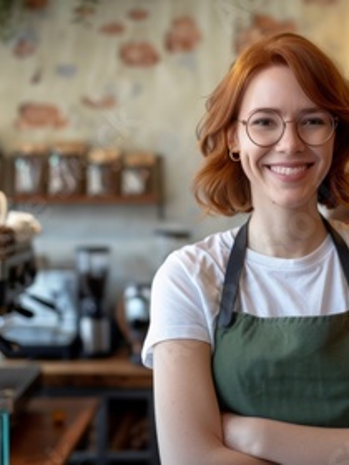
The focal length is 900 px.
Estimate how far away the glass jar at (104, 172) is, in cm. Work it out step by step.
Endpoints: (104, 147), (104, 196)
Real size ≈ 22.2 cm
Apparent size = 196 - 147 = 49 px
Depth = focal length * real size / apparent size = 900 * 22.2 / 49 = 407.8 cm
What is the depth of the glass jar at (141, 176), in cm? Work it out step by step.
Endpoints: (138, 151), (138, 196)
Real size ≈ 20.5 cm
Apparent size = 196 - 151 = 45 px
Depth = focal length * real size / apparent size = 900 * 20.5 / 45 = 410.0 cm
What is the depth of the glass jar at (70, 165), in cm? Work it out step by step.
Endpoints: (67, 141), (67, 196)
Real size ≈ 25.2 cm
Apparent size = 196 - 141 = 55 px
Depth = focal length * real size / apparent size = 900 * 25.2 / 55 = 412.4 cm
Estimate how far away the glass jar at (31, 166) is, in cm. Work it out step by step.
Endpoints: (30, 144), (30, 195)
Real size ≈ 23.4 cm
Apparent size = 195 - 144 = 51 px
Depth = focal length * real size / apparent size = 900 * 23.4 / 51 = 412.9 cm
